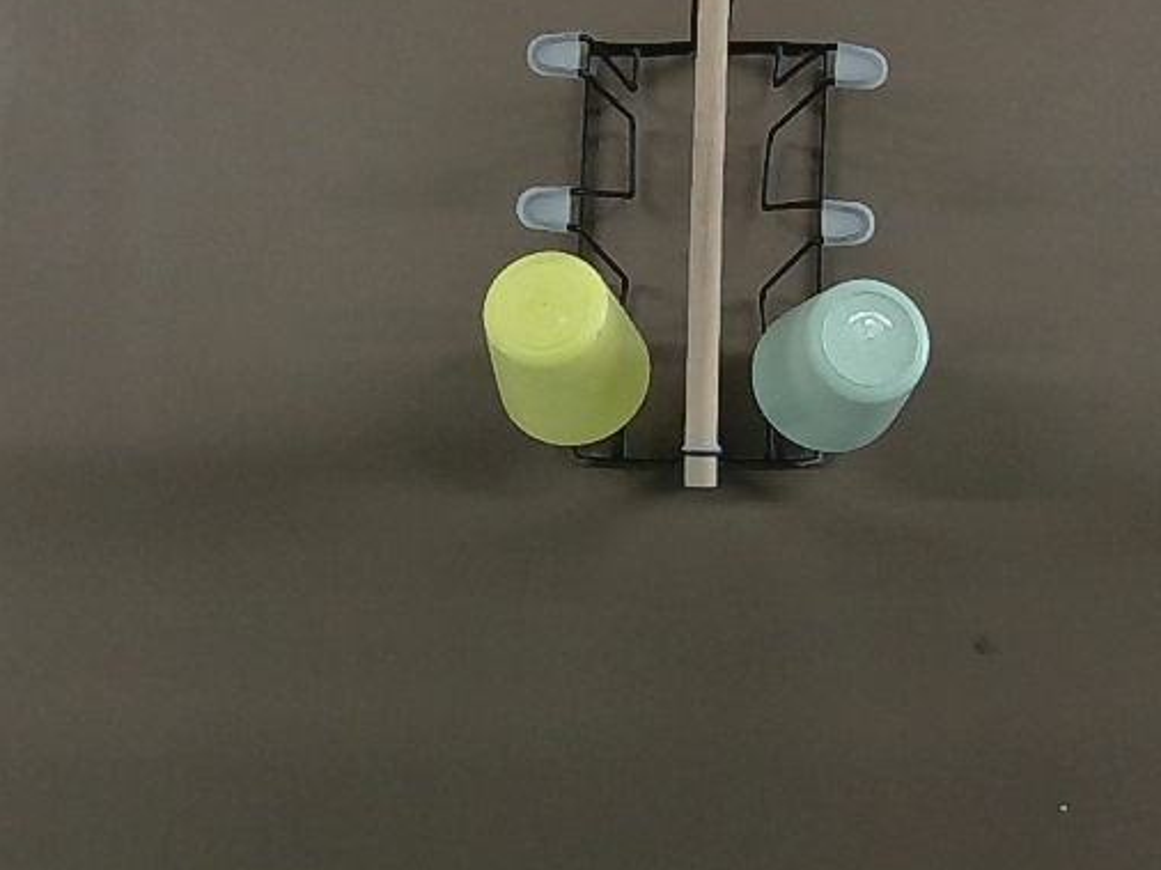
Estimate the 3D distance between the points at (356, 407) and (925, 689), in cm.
34.0
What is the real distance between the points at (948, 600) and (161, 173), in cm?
48.8
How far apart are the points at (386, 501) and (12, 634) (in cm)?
20.6
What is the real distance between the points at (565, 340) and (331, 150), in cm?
24.0
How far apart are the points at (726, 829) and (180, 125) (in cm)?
48.2
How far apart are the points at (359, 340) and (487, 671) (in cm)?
19.0
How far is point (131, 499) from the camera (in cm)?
84.3
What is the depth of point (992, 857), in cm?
81.9
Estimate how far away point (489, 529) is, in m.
0.839
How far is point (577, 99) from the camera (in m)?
0.869
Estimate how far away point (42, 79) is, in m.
0.868
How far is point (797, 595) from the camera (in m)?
0.838
